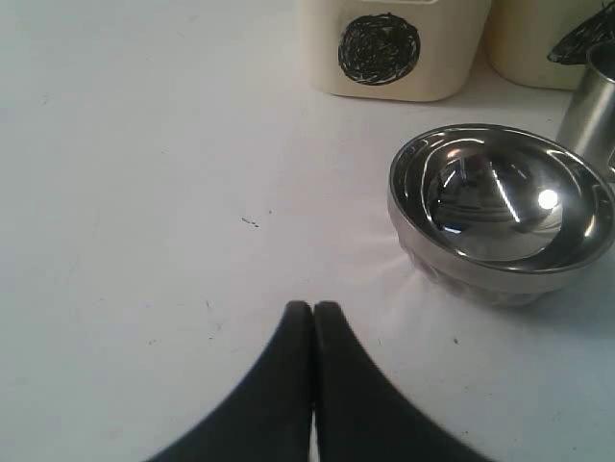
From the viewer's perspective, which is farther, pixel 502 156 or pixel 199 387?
pixel 502 156

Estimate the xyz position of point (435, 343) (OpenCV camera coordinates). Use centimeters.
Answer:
(7.0, 7.2, 25.8)

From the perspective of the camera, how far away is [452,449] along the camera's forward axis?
0.202ft

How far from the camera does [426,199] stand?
0.28 meters

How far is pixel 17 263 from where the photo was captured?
0.30 m

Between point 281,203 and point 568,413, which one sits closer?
point 568,413

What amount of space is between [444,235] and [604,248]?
7.9 centimetres

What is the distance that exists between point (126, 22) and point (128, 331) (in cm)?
44.2

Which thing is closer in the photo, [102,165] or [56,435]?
[56,435]

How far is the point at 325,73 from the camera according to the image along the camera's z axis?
0.42 m

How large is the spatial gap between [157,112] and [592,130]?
0.35 m

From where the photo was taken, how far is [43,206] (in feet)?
1.12

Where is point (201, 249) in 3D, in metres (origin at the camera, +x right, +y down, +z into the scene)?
(-0.069, 0.026, 0.309)

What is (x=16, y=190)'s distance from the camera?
0.35m

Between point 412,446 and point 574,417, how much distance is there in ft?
0.70

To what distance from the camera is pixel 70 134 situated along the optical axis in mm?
407

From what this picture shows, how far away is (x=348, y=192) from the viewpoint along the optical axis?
34.7cm
